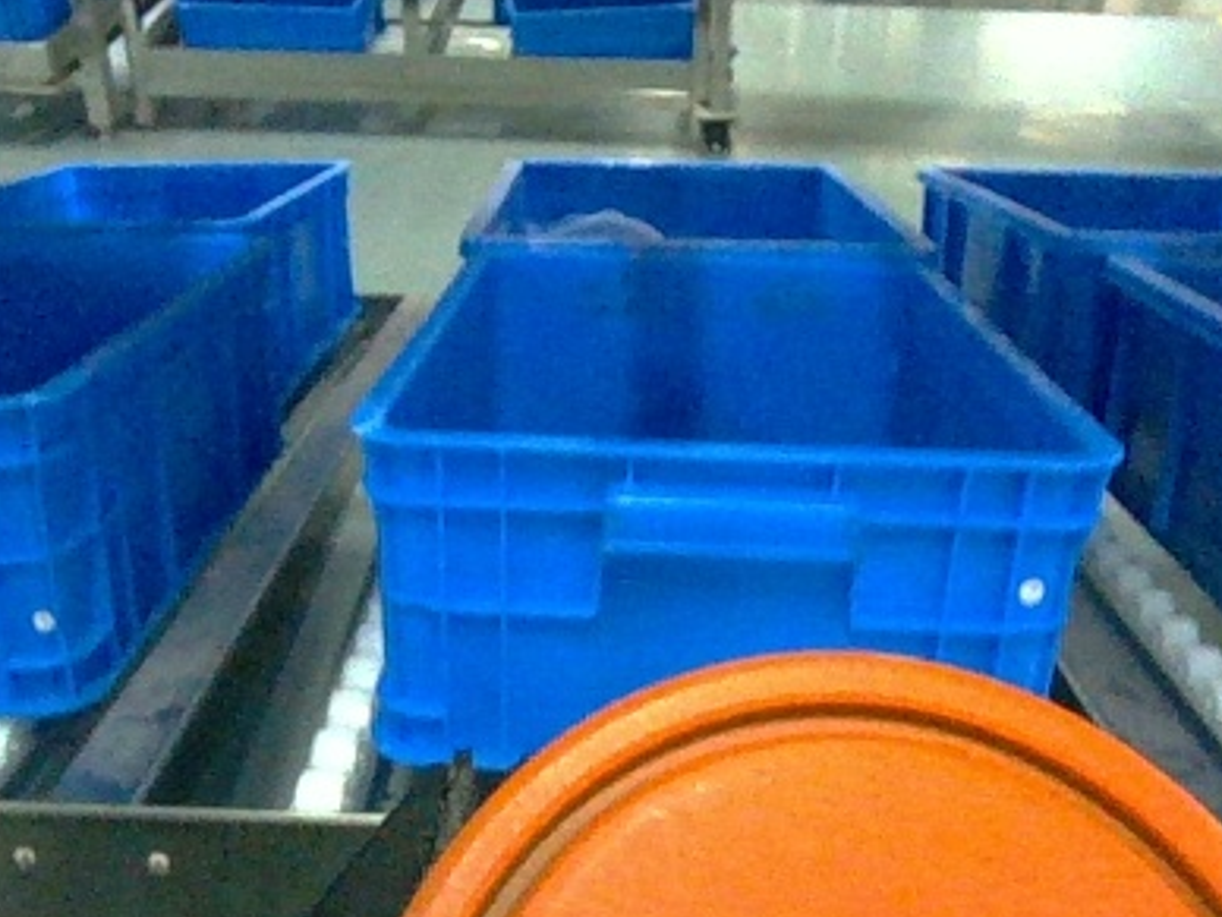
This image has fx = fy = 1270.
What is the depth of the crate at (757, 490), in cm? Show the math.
Real size: about 30.1 cm
Edge pixels: (375, 515), (1107, 469)
Size in the image = sqrt((1107 - 375)^2 + (515 - 469)^2) = 733 px
Depth = focal length * real size / size in the image = 1270 * 30.1 / 733 = 52.2 cm
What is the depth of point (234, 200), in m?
1.362
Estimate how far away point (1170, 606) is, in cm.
77.0
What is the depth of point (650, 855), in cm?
6.6
